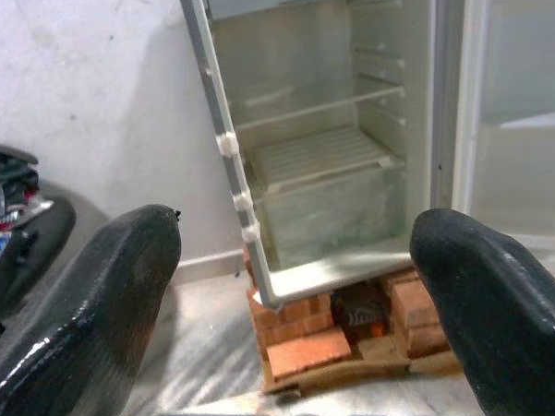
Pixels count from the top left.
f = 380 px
depth of the point at <341, 67>:
99 centimetres
line length the point at <223, 340> to the point at <144, 122>:
67 centimetres
the point at <253, 381> depth from viewpoint:
96 centimetres
depth reading for the point at <223, 340>:
109 centimetres
spatial distance the point at <436, 145> to the point at <341, 67>:
38 centimetres
shallower of the point at <436, 145> and the point at <223, 364>:
the point at <436, 145>
